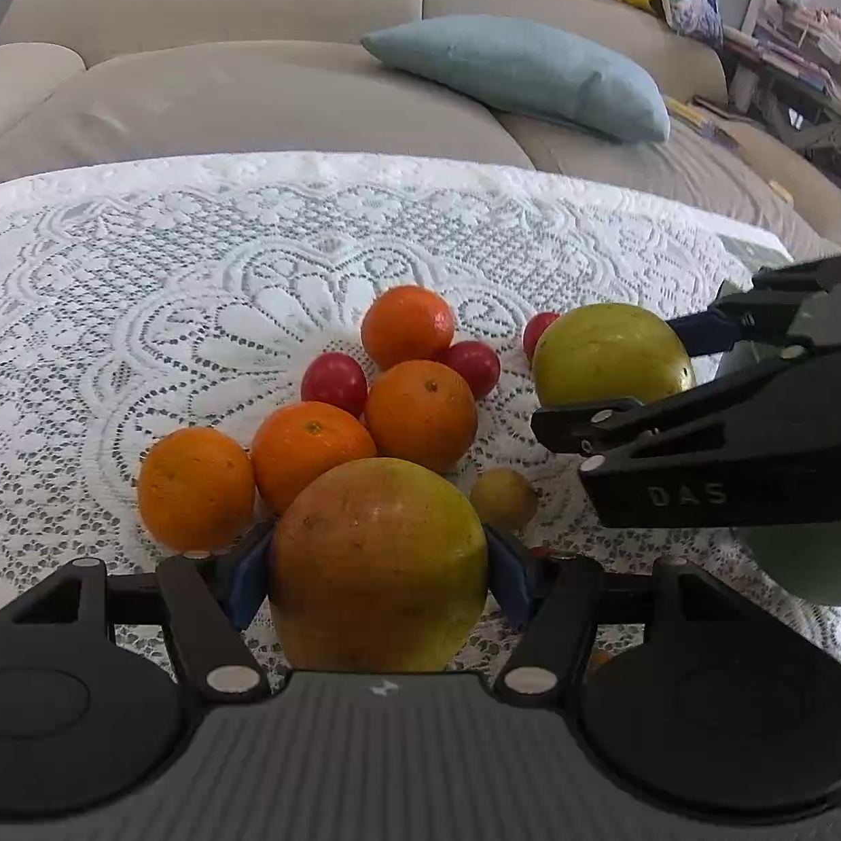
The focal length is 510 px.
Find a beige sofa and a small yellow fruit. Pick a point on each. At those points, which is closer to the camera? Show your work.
Beige sofa: at (246, 94), depth: about 51.1 cm
Small yellow fruit: at (504, 498), depth: about 18.9 cm
Compare the depths: 18.9 < 51.1
Closer: small yellow fruit
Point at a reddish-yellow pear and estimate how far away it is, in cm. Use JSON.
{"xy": [378, 563], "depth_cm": 10.8}
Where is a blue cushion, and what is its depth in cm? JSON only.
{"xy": [524, 74], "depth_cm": 56.0}
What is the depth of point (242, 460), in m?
0.170
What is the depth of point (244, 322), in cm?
25.9
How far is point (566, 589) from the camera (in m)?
0.085
